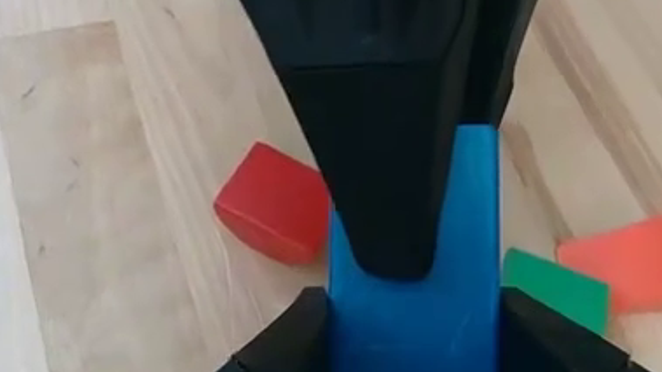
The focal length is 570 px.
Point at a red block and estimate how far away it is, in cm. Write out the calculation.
Pixel: (273, 198)
Endpoints: (257, 249), (299, 163)
Apparent span = √((299 - 257)² + (249 - 163)²) = 96 px
Actual span ≈ 3.3 cm
Depth = focal length × actual span / apparent span = 570 × 3.3 / 96 = 19.6 cm
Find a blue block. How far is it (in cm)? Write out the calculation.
Pixel: (413, 343)
Endpoints: (332, 300), (498, 300)
Apparent span = 498 - 332 = 166 px
Actual span ≈ 2.8 cm
Depth = focal length × actual span / apparent span = 570 × 2.8 / 166 = 9.6 cm
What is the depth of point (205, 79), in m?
0.229
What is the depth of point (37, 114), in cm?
20.9
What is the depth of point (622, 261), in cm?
20.6
